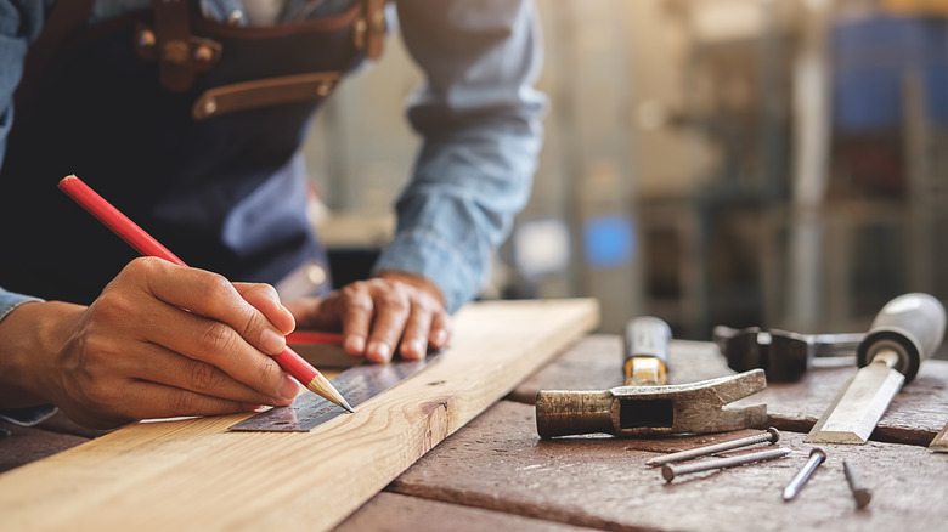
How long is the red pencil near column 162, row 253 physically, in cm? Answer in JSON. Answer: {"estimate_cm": 18.4}
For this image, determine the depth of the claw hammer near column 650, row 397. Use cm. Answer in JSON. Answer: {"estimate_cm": 57.4}
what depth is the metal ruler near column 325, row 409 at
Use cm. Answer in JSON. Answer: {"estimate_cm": 59.2}
